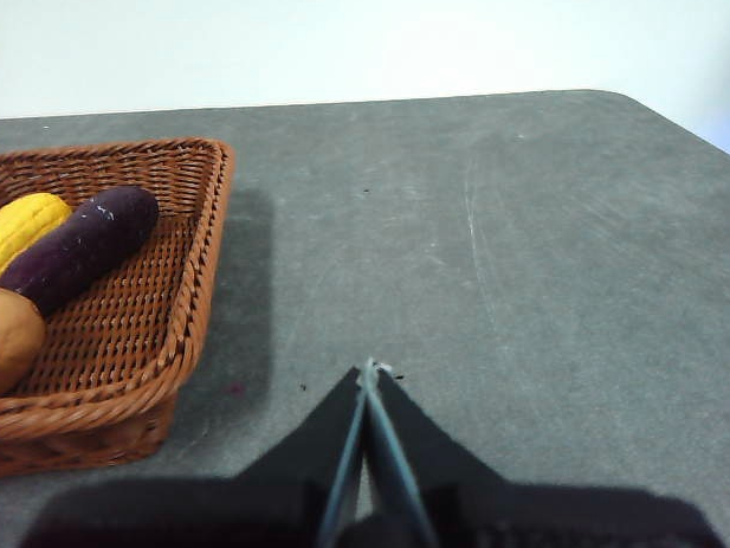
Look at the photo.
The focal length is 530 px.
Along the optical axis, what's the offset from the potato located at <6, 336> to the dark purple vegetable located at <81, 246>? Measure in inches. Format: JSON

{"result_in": 3}

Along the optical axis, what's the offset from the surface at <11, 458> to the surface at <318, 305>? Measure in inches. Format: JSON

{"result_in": 5}

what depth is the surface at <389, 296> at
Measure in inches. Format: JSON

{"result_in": 14}

